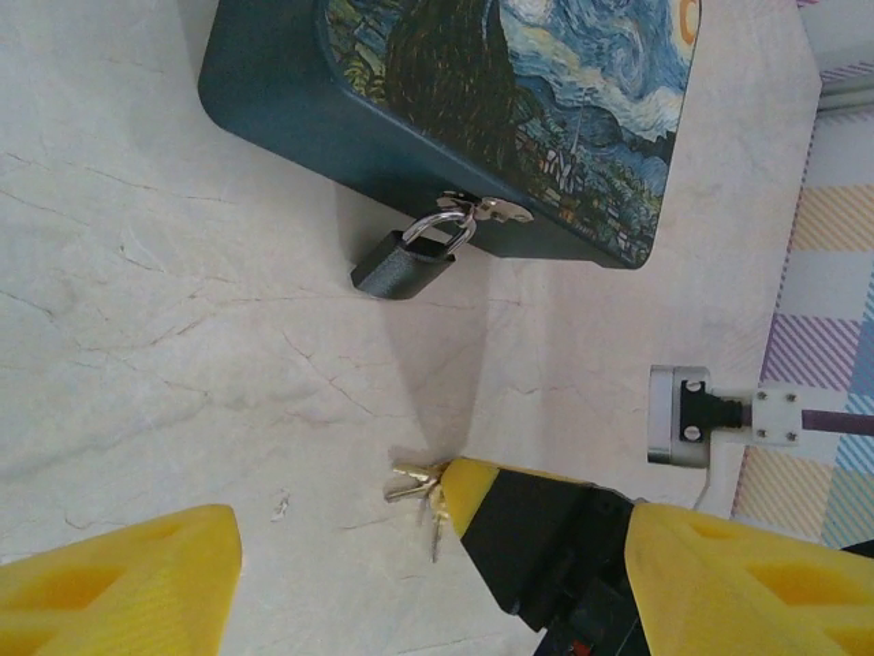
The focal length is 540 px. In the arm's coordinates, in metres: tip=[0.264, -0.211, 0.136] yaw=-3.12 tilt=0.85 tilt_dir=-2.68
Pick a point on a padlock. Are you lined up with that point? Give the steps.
Padlock: at (404, 260)
Going straight down, the gripper lands at: (174, 407)
Error right in the image ≈ 0.074 m
Error up in the image ≈ 0.047 m
Image right, in the arm's axes = (cos(yaw), sin(yaw)) = (cos(-3.12), sin(-3.12)) = (-1.000, -0.022)
Image up, in the arm's axes = (-sin(yaw), cos(yaw)) = (0.022, -1.000)
Move = error right * image right + error up * image up = 0.074 * (-1.000, -0.022) + 0.047 * (0.022, -1.000) = (-0.073, -0.049) m
New position = tip + move = (0.264, -0.211) + (-0.073, -0.049) = (0.191, -0.260) m
Distance to move = sqrt((-0.073)^2 + (-0.049)^2) = 0.088 m
Lined up (within 0.02 m)? 0.088 >= 0.02, so no
